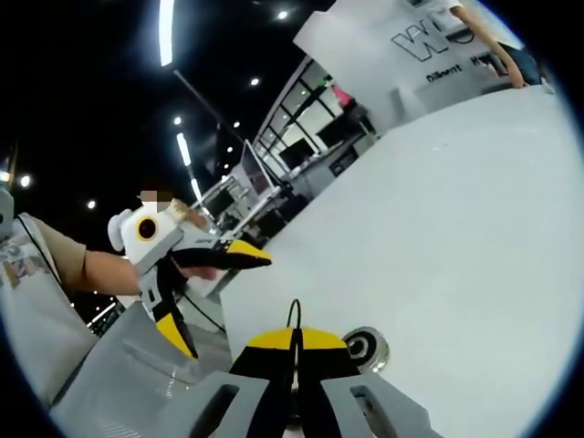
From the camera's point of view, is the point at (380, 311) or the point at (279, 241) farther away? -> the point at (279, 241)
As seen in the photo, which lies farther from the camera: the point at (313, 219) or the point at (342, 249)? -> the point at (313, 219)
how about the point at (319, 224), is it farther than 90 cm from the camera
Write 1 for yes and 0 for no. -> 0
